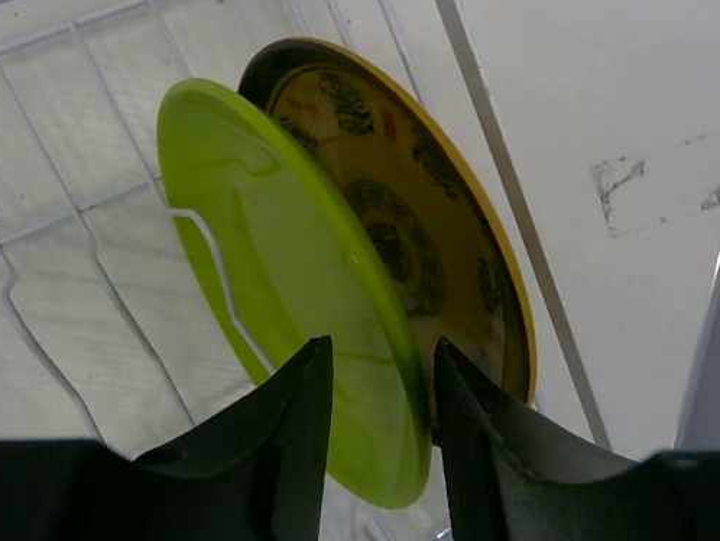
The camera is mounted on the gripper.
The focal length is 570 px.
[INFO] the lime-green plate seen at (272,237) camera range: 17.6 cm
[INFO] point (112,376) z distance from camera: 25.1 cm
[INFO] estimated depth of the olive-yellow patterned plate seen at (446,223): 16.5 cm
[INFO] point (609,378) z-depth: 33.0 cm
[INFO] point (344,136) depth (from camera): 18.5 cm
[INFO] point (476,249) to point (438,384) depth separation: 2.7 cm
